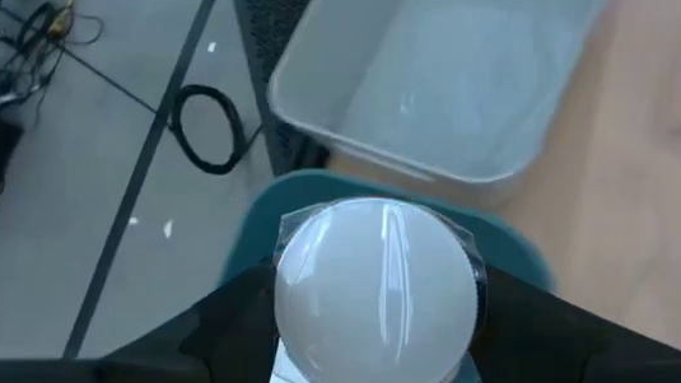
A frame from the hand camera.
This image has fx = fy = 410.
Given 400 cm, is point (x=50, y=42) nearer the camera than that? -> Yes.
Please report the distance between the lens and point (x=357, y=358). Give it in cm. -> ~8.7 cm.
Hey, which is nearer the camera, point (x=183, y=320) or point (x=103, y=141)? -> Point (x=183, y=320).
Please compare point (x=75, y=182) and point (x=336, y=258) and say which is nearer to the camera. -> Point (x=336, y=258).
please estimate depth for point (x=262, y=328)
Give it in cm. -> ~8.4 cm.
